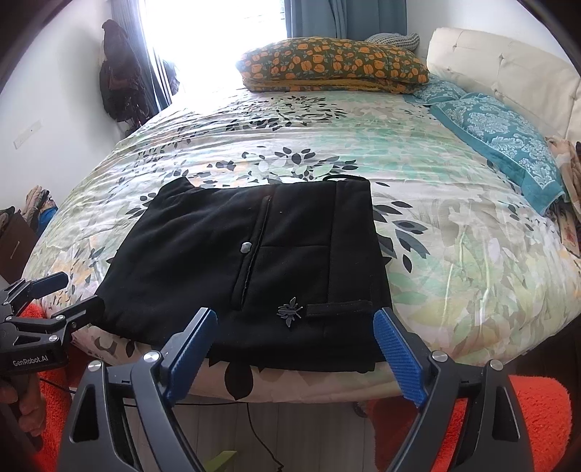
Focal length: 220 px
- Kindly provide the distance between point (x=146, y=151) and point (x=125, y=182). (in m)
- 0.189 m
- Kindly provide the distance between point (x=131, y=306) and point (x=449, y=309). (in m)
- 0.324 m
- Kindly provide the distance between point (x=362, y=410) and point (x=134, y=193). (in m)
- 0.741 m
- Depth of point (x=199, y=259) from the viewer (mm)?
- 200 mm
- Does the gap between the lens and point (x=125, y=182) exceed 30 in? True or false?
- false
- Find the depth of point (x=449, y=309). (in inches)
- 7.5 in
